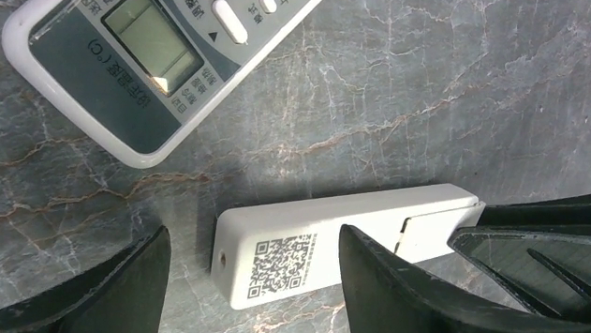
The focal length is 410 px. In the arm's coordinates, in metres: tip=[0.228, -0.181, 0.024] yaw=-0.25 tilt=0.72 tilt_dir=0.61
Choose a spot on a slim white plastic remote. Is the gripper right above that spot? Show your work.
Slim white plastic remote: pixel (276, 239)
Going straight down, the gripper lands at: (252, 234)
Error right in the image ≈ 0.009 m
Error up in the image ≈ -0.003 m
Image right, in the arm's axes = (cos(yaw), sin(yaw)) = (cos(-0.25), sin(-0.25)) = (0.969, -0.247)
Image up, in the arm's axes = (-sin(yaw), cos(yaw)) = (0.247, 0.969)
Move = error right * image right + error up * image up = 0.009 * (0.969, -0.247) + (-0.003) * (0.247, 0.969) = (0.008, -0.005) m
Target = tip + move = (0.228, -0.181) + (0.008, -0.005) = (0.236, -0.186) m
Distance to move = sqrt(0.008^2 + (-0.005)^2) = 0.009 m
Lined up (within 0.02 m)? 0.009 < 0.02, so yes
